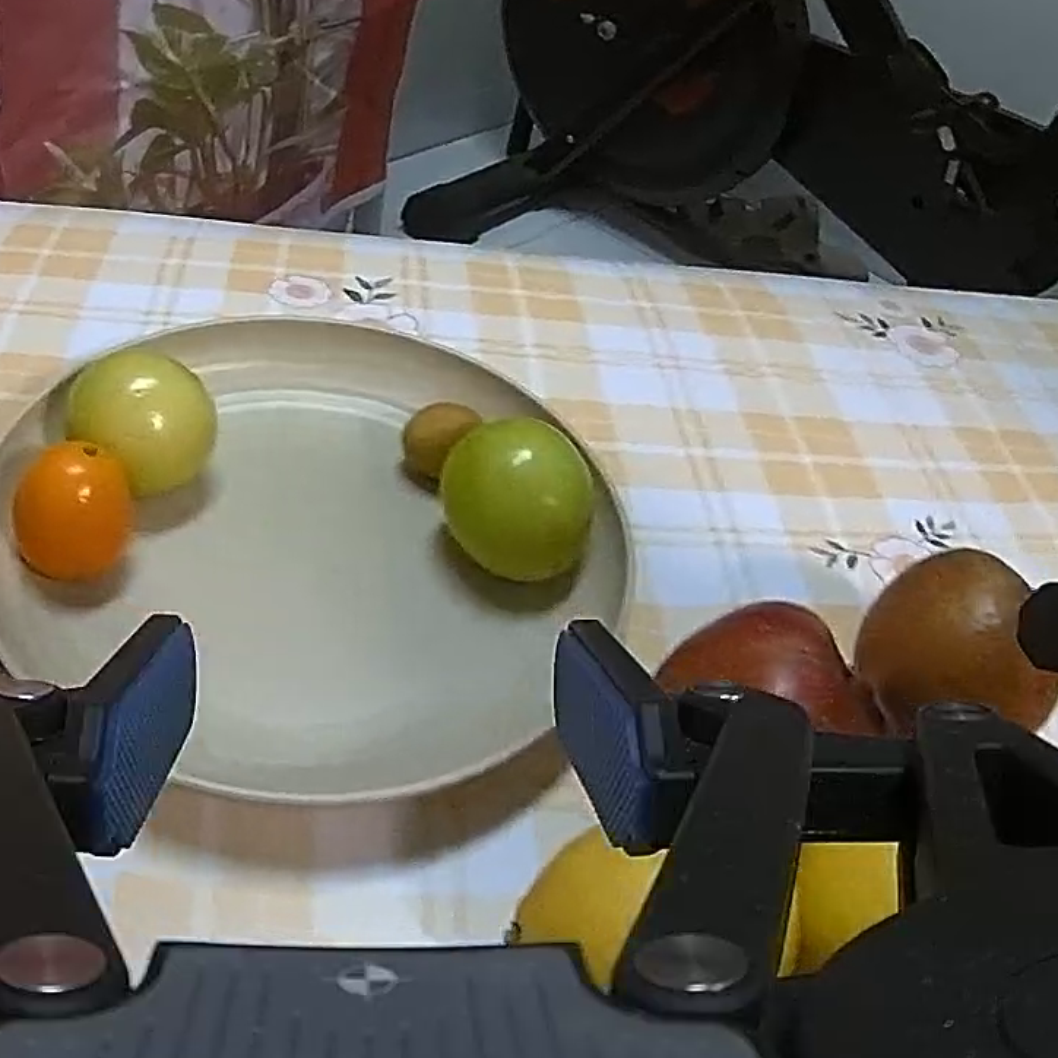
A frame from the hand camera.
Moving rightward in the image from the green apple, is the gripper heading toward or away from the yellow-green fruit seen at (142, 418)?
away from
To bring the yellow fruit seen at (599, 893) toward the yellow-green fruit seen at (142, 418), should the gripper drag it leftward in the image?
yes
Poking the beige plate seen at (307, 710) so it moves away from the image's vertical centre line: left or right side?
right
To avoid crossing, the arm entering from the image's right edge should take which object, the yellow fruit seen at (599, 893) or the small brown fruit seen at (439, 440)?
the yellow fruit
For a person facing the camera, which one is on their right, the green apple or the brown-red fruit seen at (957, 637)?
the green apple
